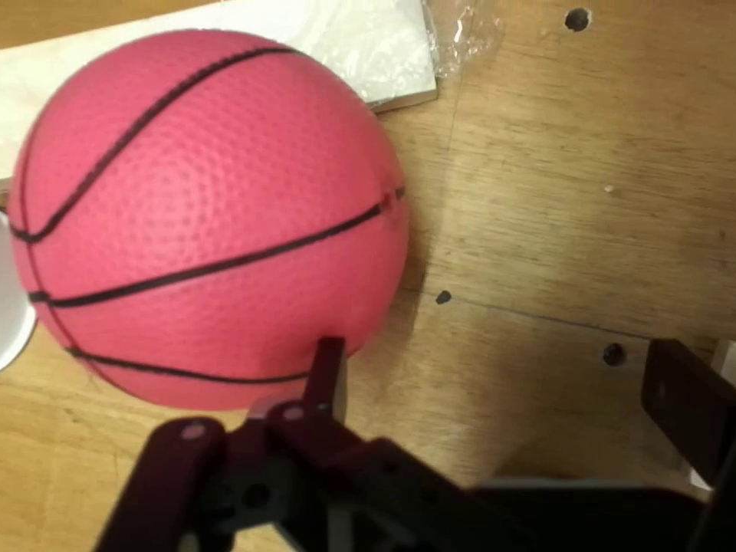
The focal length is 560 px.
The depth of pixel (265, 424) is 11.3 cm.
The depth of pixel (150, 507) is 8.9 cm.
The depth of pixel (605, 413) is 21.4 cm.
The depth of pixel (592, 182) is 21.6 cm.
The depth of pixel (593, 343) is 21.5 cm.
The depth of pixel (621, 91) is 21.3 cm.
